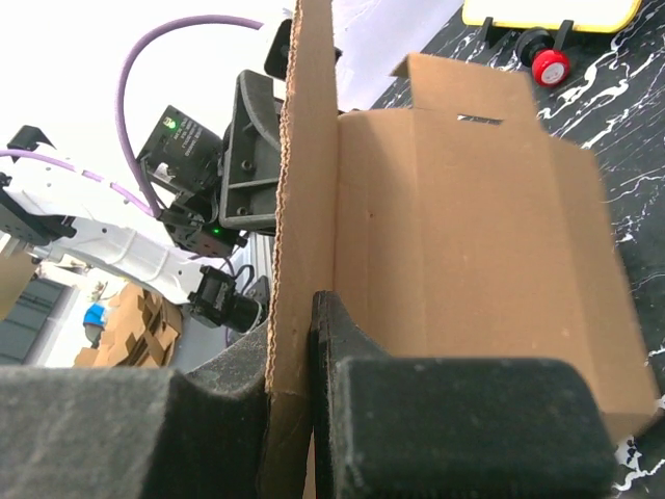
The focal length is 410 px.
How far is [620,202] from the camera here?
0.341 m

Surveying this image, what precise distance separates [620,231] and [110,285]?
1613 millimetres

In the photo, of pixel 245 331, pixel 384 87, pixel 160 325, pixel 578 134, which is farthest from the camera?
pixel 160 325

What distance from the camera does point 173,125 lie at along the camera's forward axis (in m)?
0.311

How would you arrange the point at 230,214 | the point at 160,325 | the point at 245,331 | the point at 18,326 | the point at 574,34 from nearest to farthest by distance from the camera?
the point at 230,214 → the point at 574,34 → the point at 245,331 → the point at 160,325 → the point at 18,326

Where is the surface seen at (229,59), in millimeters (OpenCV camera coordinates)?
(-192, -357, 750)

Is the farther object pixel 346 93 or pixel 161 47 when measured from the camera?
pixel 346 93

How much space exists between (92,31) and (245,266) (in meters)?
0.500

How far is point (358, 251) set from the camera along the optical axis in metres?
0.207

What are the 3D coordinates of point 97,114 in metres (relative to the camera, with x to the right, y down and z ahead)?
(-0.441, -0.258, 0.755)

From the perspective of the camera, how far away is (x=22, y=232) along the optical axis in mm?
482

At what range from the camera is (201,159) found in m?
0.320

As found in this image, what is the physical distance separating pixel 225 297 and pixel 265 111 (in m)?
0.460

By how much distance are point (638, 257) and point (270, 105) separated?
0.295 m

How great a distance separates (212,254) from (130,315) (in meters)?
0.856

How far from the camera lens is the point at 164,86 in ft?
2.485

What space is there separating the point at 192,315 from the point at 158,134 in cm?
40.3

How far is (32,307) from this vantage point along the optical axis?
248.5 centimetres

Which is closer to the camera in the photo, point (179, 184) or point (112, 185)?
point (179, 184)

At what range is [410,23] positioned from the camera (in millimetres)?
762

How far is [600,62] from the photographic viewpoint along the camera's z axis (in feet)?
1.409

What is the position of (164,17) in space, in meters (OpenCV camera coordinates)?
(-0.286, -0.401, 0.686)

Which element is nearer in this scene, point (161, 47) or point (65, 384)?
point (65, 384)
